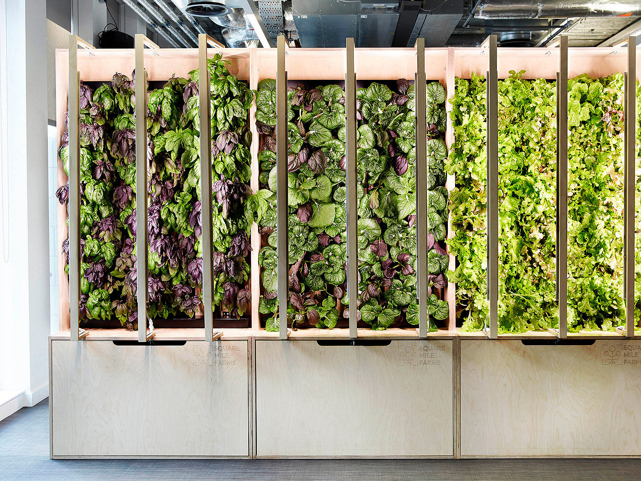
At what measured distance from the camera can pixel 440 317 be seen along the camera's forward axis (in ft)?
9.66

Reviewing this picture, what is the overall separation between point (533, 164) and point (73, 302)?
8.63 ft

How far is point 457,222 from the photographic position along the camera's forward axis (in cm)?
292

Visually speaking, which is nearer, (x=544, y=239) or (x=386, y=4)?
(x=544, y=239)

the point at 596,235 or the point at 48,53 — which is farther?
the point at 48,53

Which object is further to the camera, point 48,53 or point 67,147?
point 48,53

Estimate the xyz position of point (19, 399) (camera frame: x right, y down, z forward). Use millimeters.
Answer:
(-2157, 1142, 3816)

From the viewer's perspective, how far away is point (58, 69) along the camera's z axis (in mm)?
3152

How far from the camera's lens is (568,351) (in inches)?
112

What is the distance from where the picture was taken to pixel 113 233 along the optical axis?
9.98 ft

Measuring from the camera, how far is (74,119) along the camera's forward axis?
112 inches

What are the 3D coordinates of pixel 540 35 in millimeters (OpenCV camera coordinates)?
(2243, -2086, 5216)

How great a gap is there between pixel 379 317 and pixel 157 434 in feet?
4.63

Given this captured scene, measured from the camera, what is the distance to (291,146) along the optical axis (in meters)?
2.97

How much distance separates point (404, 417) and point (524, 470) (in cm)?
69

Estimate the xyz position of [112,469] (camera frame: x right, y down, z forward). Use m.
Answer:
(-1.14, 1.26, 2.91)

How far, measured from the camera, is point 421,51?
2.64 m

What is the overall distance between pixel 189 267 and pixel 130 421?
92 cm

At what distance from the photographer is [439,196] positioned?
2.91m

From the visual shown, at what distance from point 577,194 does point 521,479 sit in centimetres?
157

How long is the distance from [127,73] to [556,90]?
2.52 meters
